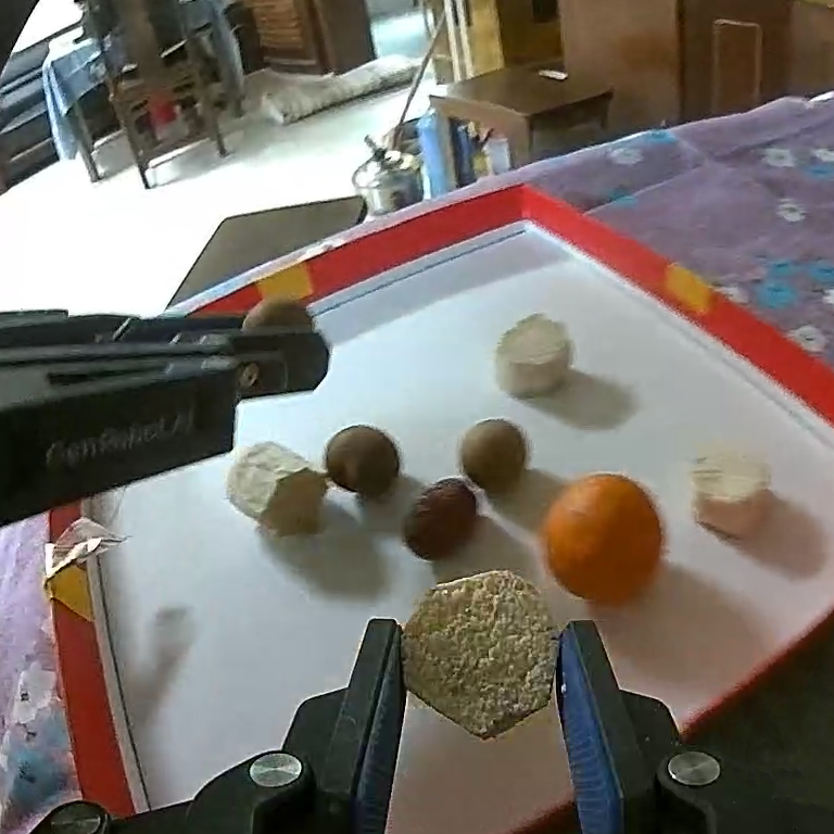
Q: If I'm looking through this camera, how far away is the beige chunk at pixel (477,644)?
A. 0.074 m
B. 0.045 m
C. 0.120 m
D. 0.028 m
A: C
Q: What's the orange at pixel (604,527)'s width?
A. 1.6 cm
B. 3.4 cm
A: B
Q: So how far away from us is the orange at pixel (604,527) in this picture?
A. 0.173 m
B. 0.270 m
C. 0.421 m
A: A
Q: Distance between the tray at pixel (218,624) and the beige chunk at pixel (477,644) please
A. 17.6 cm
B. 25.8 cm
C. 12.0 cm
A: C
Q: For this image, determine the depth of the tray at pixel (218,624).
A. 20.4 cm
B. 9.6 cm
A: A
